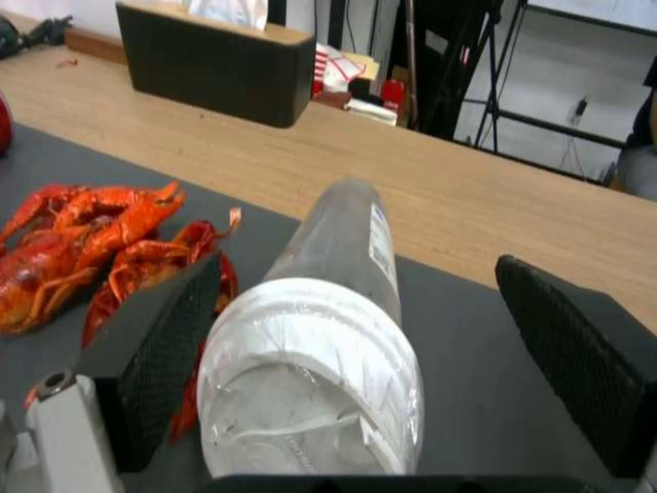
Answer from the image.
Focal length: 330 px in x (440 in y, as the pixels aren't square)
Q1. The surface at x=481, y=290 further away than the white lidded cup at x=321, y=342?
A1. Yes.

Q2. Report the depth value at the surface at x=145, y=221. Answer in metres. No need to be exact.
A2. ~0.22 metres.

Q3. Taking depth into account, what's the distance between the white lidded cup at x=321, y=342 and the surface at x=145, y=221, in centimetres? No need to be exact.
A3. ~17 centimetres.

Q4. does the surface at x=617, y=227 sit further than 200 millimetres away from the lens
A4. Yes.

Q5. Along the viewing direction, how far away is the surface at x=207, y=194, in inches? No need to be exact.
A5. ~12 inches.

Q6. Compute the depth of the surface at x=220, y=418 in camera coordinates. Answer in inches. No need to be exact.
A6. ~5 inches.

